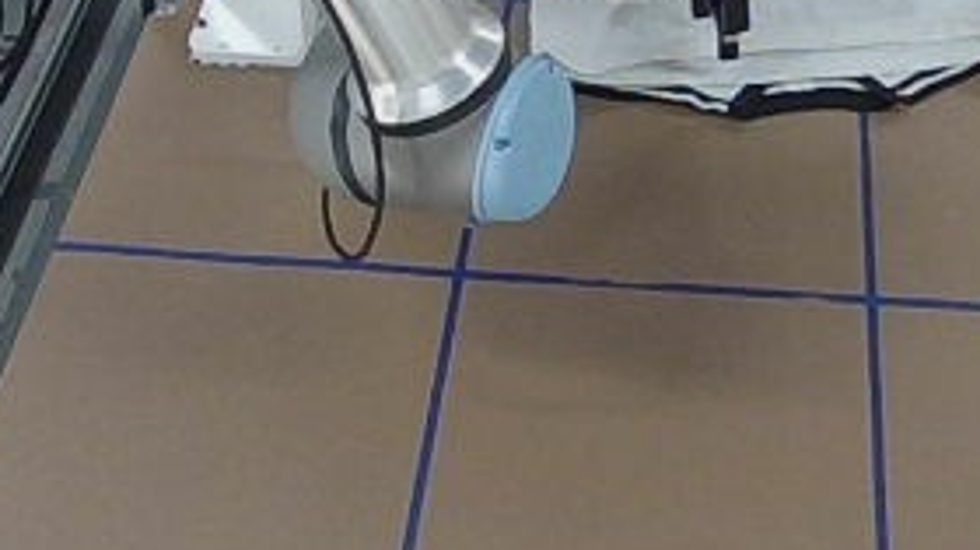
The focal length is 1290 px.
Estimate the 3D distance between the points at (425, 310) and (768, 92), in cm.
44.4
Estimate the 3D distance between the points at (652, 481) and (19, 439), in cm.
56.5
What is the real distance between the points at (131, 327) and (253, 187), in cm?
19.4
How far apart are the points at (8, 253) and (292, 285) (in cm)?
136.6
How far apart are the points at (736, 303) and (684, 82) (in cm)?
29.4
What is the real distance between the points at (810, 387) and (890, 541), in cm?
16.4
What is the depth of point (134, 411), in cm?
116.8
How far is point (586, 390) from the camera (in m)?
1.179
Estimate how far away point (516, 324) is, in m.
1.223
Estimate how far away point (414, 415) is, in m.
1.167
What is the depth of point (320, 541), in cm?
109.2
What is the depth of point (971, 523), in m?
1.109
